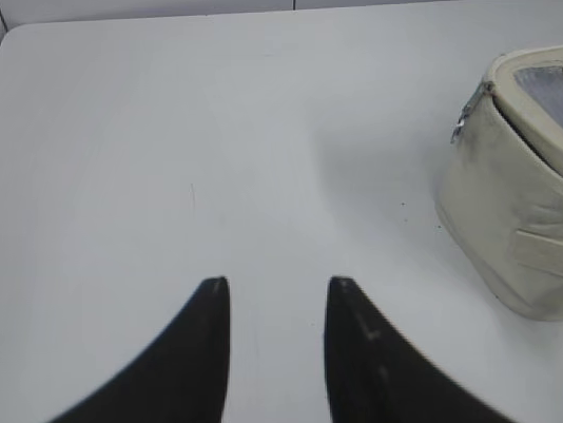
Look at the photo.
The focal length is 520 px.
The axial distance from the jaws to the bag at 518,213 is 0.222 m.
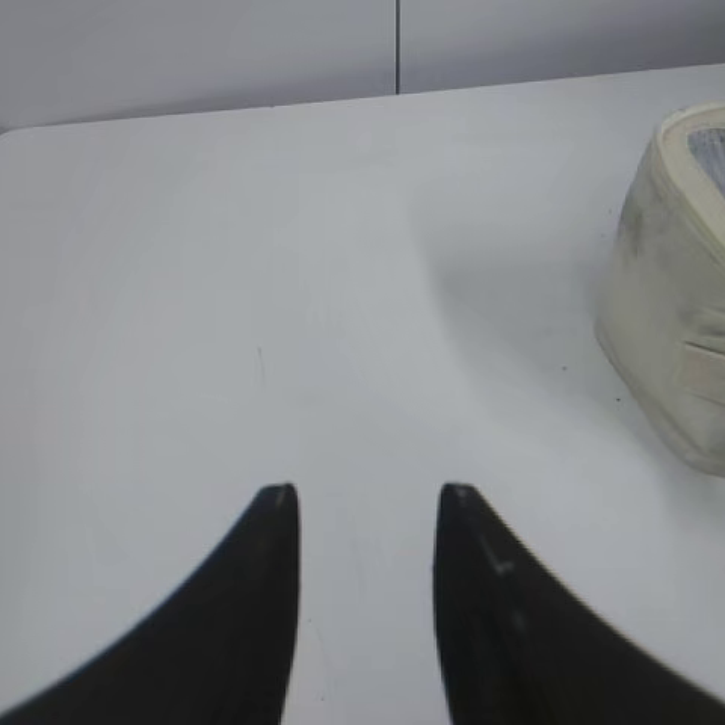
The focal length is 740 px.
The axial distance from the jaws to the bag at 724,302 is 0.215 m.
